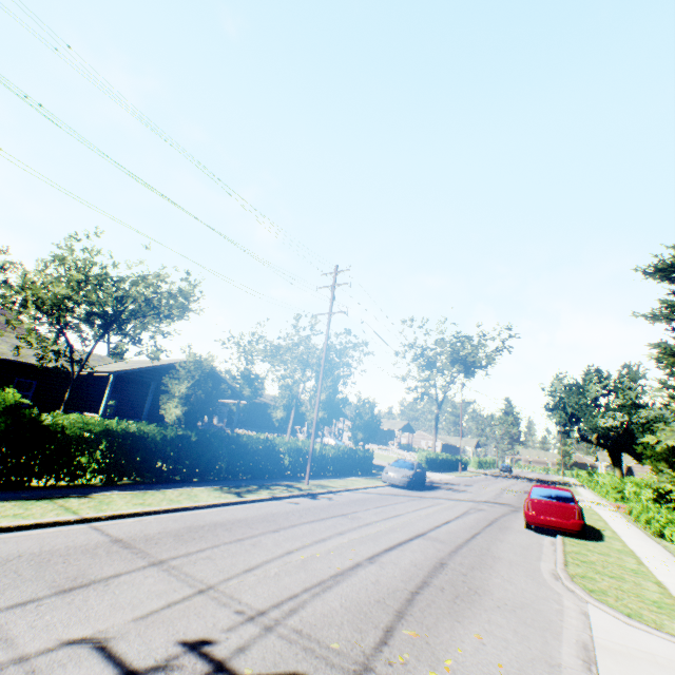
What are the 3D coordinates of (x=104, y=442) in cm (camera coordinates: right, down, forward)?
(-825, 372, 1197)

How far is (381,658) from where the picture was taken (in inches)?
157

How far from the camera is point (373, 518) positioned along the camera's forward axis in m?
11.4

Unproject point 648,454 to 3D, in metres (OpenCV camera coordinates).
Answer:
(11.78, 4.42, 12.80)

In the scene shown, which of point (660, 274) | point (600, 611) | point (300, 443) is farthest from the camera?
point (300, 443)

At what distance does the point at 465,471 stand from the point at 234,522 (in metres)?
46.2

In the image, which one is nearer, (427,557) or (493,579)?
(493,579)

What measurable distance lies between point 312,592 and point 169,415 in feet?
52.1

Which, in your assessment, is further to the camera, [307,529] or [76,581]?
[307,529]

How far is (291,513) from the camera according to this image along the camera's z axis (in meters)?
10.7

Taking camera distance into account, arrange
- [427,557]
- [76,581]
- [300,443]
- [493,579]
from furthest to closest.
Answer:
[300,443] > [427,557] > [493,579] > [76,581]

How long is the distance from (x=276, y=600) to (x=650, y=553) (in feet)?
42.7

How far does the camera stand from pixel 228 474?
15688 millimetres

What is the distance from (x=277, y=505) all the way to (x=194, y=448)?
4.42m

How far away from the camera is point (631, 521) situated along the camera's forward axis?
707 inches

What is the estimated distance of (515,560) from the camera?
8.69 metres

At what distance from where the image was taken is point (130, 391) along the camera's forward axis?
83.8ft

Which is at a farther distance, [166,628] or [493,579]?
[493,579]

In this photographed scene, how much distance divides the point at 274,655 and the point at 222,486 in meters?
10.3

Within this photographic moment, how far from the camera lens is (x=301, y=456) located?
19.4 meters

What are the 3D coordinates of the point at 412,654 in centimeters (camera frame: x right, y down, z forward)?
(92, 388, 413)

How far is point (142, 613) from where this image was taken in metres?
4.31

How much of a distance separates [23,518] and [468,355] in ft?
151
